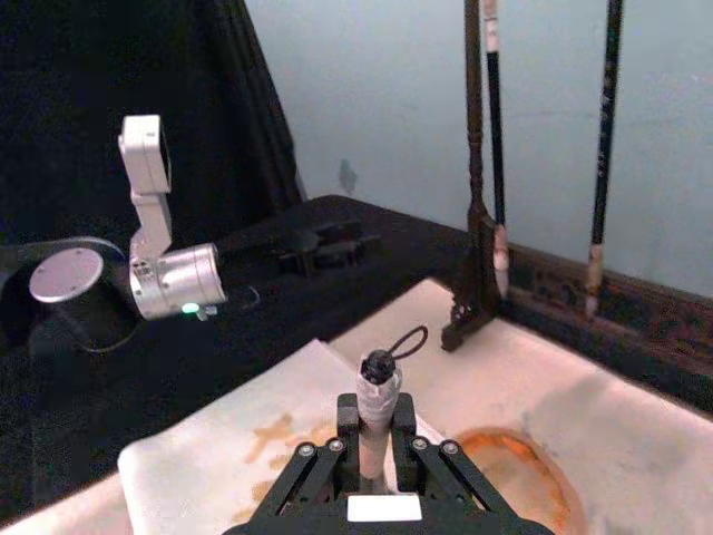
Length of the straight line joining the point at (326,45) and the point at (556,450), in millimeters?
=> About 690 millimeters.
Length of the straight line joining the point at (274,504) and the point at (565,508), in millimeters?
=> About 244 millimeters.
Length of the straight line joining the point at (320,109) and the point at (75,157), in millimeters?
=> About 448 millimeters.
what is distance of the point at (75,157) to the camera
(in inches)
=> About 30.1 inches.
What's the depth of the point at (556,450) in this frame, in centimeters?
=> About 32.9 centimeters.
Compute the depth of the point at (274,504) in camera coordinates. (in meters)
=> About 0.115 meters.
